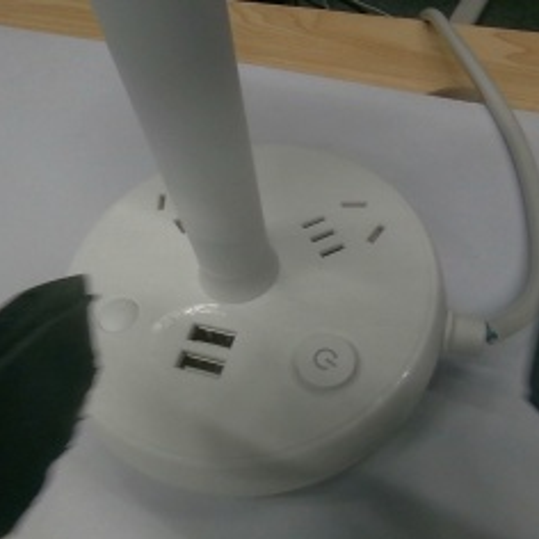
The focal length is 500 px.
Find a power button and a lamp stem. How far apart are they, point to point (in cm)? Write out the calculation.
Power button: pixel (325, 364), depth: about 12.7 cm
Lamp stem: pixel (188, 138), depth: about 10.0 cm
Gap across the image: about 5.9 cm
Depth gap = 12.7 - 10.0 = 2.7 cm
Distance = sqrt(gap across the image^2 + depth gap^2) = sqrt(5.9^2 + 2.7^2) = 6.5 cm
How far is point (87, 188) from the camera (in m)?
0.23
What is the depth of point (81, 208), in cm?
22.0
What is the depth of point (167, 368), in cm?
13.5
